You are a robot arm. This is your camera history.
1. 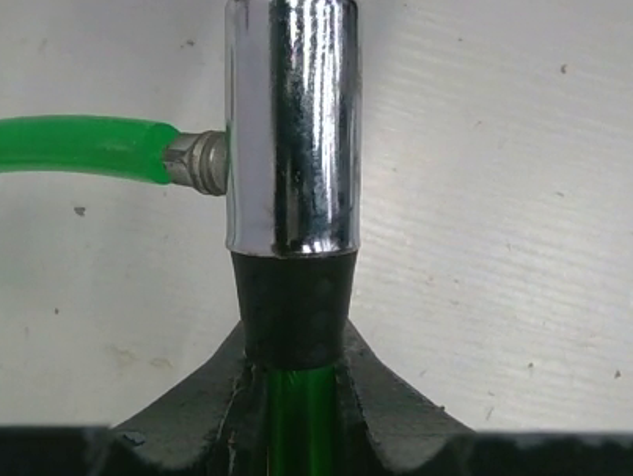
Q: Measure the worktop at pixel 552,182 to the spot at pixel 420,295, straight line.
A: About 6.2 cm.
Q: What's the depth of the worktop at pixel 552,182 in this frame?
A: About 21.8 cm.
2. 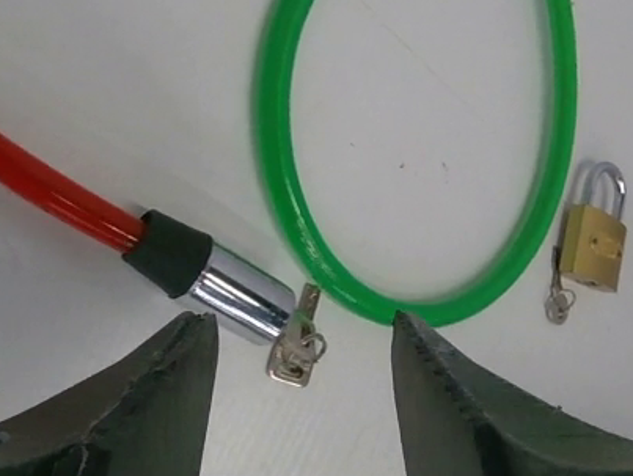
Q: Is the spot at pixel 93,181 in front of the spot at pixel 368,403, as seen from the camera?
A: Yep.
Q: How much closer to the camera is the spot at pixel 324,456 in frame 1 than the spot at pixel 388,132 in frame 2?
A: 17.5 cm.
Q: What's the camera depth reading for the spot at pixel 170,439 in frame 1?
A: About 7.3 cm.
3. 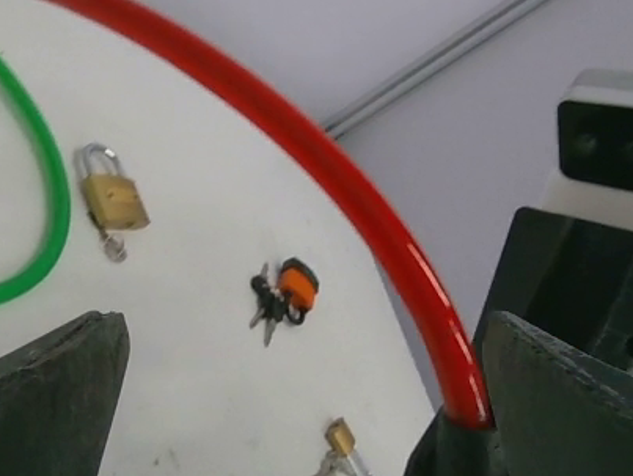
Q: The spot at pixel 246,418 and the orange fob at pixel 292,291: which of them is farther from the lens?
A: The orange fob at pixel 292,291.
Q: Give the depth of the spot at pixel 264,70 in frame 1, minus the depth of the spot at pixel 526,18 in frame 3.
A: -80.9 cm.
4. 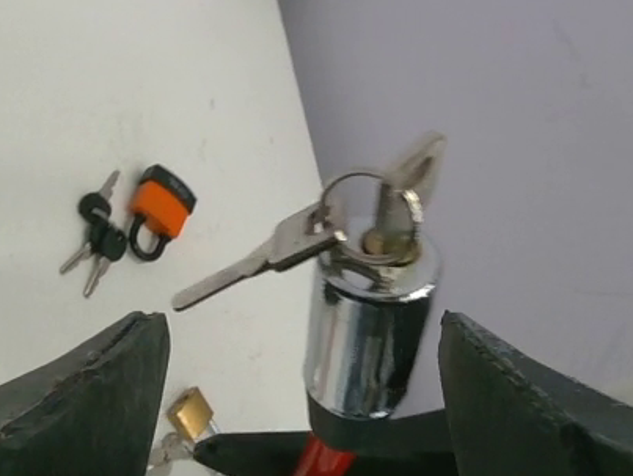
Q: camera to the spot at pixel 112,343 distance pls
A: About 11.6 cm.
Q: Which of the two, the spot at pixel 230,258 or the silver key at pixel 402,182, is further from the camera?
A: The spot at pixel 230,258.
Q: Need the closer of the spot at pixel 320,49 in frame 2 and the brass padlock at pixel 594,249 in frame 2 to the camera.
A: The spot at pixel 320,49 in frame 2.
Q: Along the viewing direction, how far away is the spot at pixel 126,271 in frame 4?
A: About 43.9 cm.
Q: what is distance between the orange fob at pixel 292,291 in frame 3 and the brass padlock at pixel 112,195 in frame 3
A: About 22.5 cm.
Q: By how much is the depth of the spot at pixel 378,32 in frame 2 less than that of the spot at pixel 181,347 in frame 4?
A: 19.1 cm.
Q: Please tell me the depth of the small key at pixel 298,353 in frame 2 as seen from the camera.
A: About 24.1 cm.
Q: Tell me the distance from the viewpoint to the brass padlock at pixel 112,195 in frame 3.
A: About 46.0 cm.
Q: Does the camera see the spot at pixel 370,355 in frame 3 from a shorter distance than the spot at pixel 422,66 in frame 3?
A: Yep.
